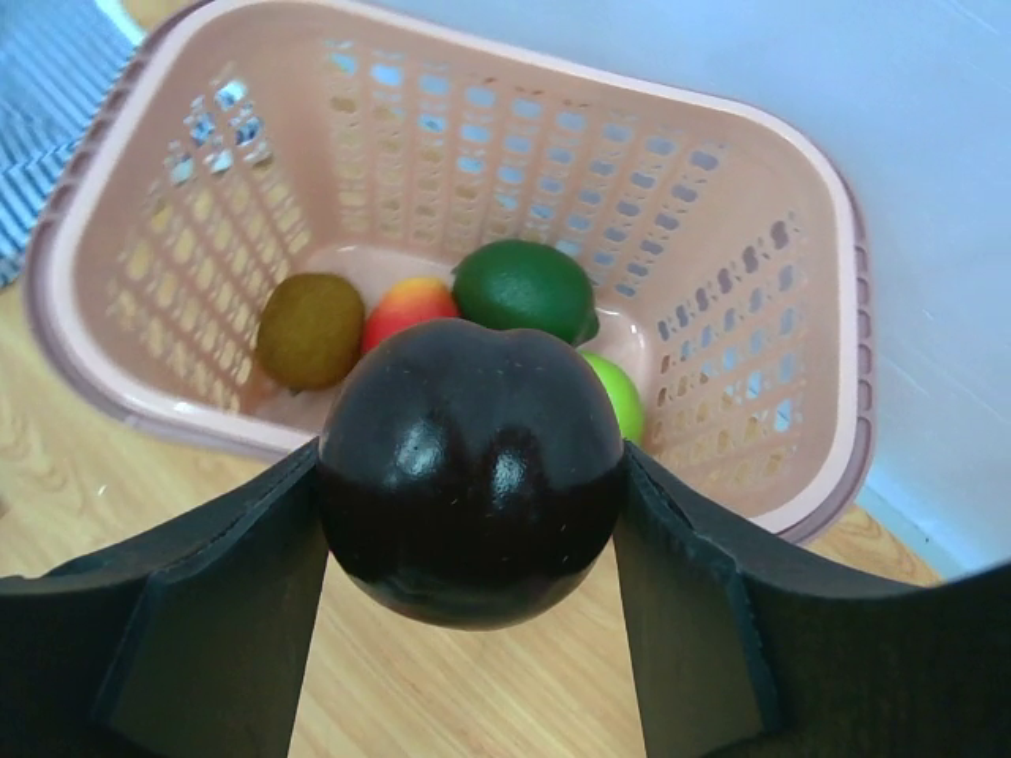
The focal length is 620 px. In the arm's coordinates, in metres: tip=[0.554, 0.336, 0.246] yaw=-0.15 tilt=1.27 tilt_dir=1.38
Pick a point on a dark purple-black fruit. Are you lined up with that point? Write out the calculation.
Dark purple-black fruit: at (469, 469)
Where the gripper would land if lowered vertically: (474, 455)
Error right in the picture ≈ -0.004 m
Error up in the picture ≈ -0.013 m
Picture right, in the arm's axes = (cos(yaw), sin(yaw)) = (cos(-0.15), sin(-0.15)) = (0.989, -0.149)
Picture up, in the arm's axes = (-sin(yaw), cos(yaw)) = (0.149, 0.989)
Move = error right · picture right + error up · picture up = -0.004 · (0.989, -0.149) + (-0.013) · (0.149, 0.989) = (-0.006, -0.012) m
Goal = tip + move = (0.554, 0.336) + (-0.006, -0.012) = (0.548, 0.324) m
Distance to move = √((-0.006)² + (-0.012)²) = 0.013 m
Lined up (within 0.02 m)? 0.013 < 0.02, so yes
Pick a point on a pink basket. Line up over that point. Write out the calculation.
Pink basket: at (474, 65)
Where the gripper would land if lowered vertically: (474, 455)
Error right in the picture ≈ 0.002 m
Error up in the picture ≈ 0.193 m
Picture right, in the arm's axes = (cos(yaw), sin(yaw)) = (cos(-0.15), sin(-0.15)) = (0.989, -0.149)
Picture up, in the arm's axes = (-sin(yaw), cos(yaw)) = (0.149, 0.989)
Move = error right · picture right + error up · picture up = 0.002 · (0.989, -0.149) + 0.193 · (0.149, 0.989) = (0.031, 0.191) m
Goal = tip + move = (0.554, 0.336) + (0.031, 0.191) = (0.585, 0.527) m
Distance to move = √(0.031² + 0.191²) = 0.193 m
Already lined up (within 0.02 m)? 0.193 ≥ 0.02, so no
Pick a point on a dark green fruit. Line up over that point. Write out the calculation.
Dark green fruit: at (525, 288)
Where the gripper would land if lowered vertically: (474, 455)
Error right in the picture ≈ 0.043 m
Error up in the picture ≈ 0.141 m
Picture right, in the arm's axes = (cos(yaw), sin(yaw)) = (cos(-0.15), sin(-0.15)) = (0.989, -0.149)
Picture up, in the arm's axes = (-sin(yaw), cos(yaw)) = (0.149, 0.989)
Move = error right · picture right + error up · picture up = 0.043 · (0.989, -0.149) + 0.141 · (0.149, 0.989) = (0.064, 0.133) m
Goal = tip + move = (0.554, 0.336) + (0.064, 0.133) = (0.618, 0.469) m
Distance to move = √(0.064² + 0.133²) = 0.148 m
Already lined up (within 0.02 m)? 0.148 ≥ 0.02, so no
